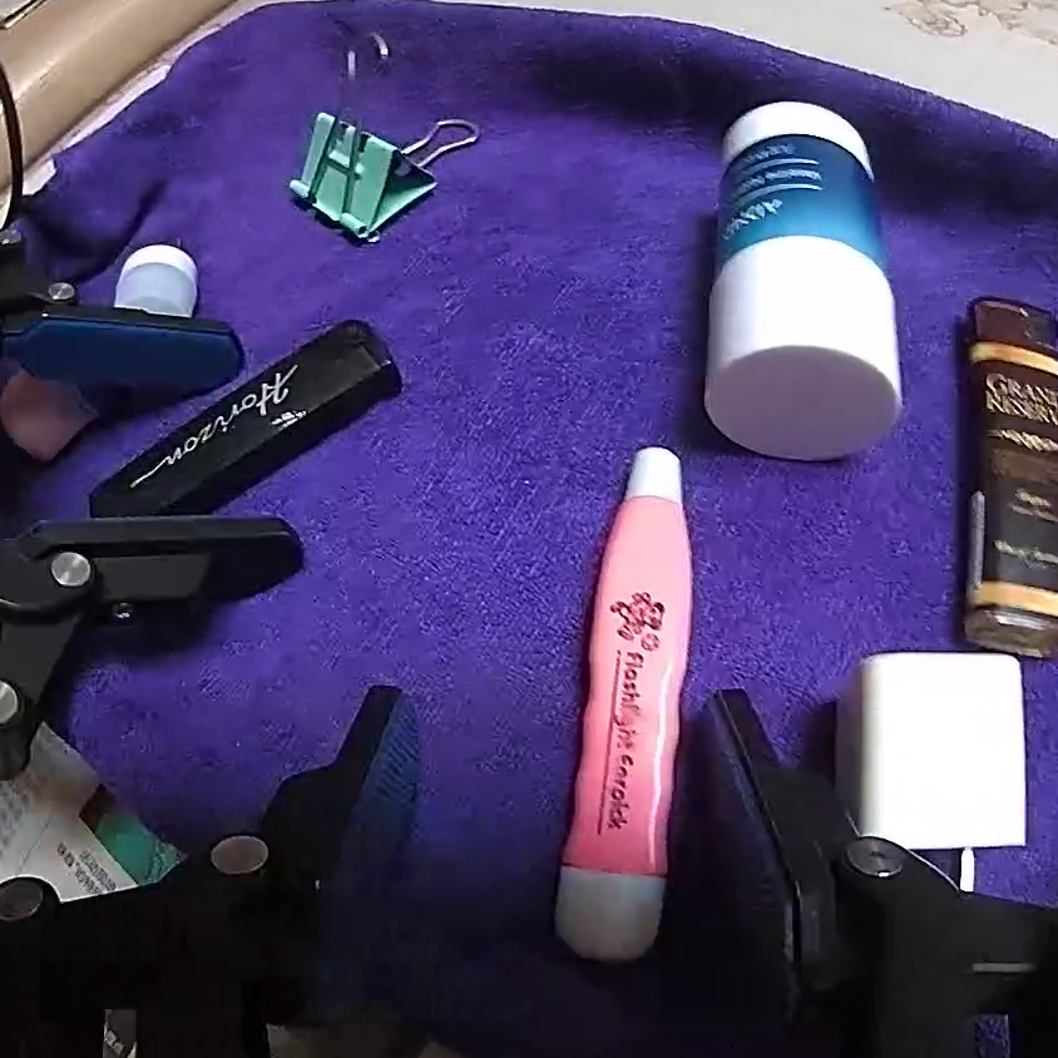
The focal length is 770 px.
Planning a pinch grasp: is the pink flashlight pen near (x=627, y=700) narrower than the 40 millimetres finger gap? yes
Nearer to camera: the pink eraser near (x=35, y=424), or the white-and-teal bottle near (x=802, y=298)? the white-and-teal bottle
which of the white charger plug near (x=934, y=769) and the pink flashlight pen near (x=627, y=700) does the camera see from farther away the pink flashlight pen
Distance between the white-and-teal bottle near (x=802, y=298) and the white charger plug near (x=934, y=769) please 77 millimetres
